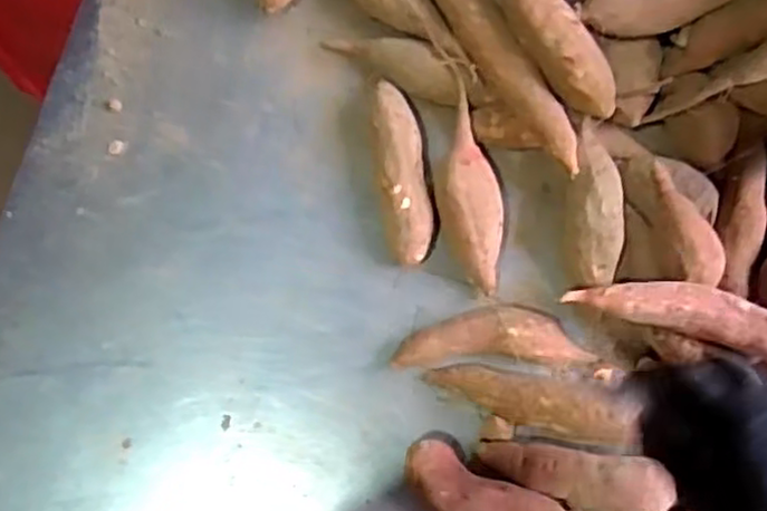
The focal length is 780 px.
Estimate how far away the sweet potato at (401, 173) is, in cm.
50.5
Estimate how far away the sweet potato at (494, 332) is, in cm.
49.8
